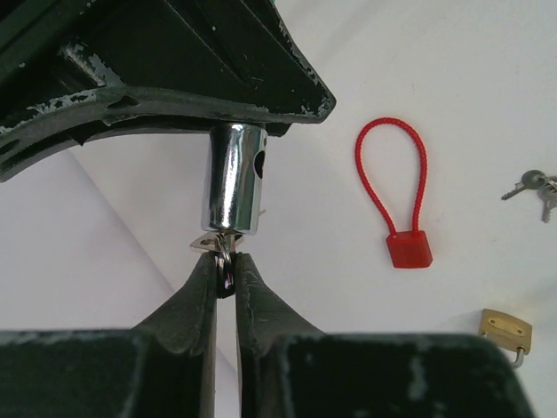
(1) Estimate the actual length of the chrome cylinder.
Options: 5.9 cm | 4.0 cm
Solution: 4.0 cm
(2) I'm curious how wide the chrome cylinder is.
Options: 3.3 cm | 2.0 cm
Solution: 2.0 cm
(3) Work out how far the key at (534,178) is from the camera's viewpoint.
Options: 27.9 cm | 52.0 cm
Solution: 27.9 cm
